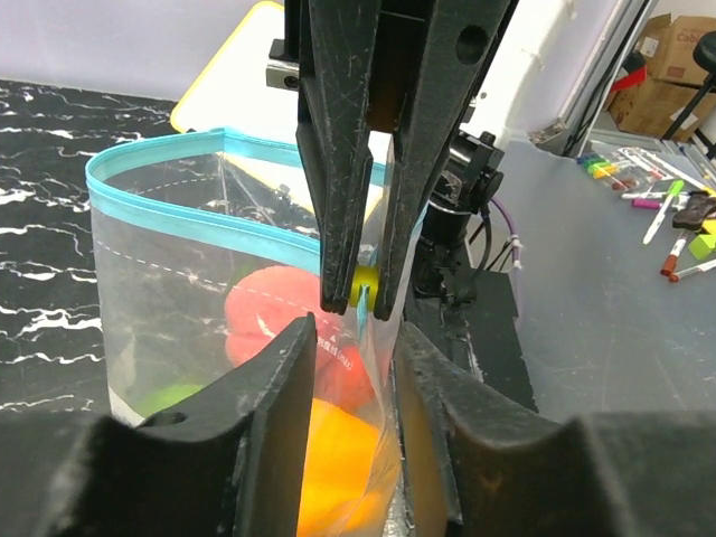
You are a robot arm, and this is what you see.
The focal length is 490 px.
* **farther object (the spot at (87, 382) | the spot at (665, 63)):** spot at (665, 63)
* **the spot at (639, 104) distance from lens (millimetres):** 2482
* **the spot at (55, 173) distance from viewpoint (millimetres):** 557
* **the spot at (643, 186) z distance from camera (millimetres):** 726
* **est. distance the spot at (665, 63) to the spot at (550, 86) (millimetres):** 2171
* **range the spot at (55, 173) to the spot at (643, 186) (millimetres):** 801
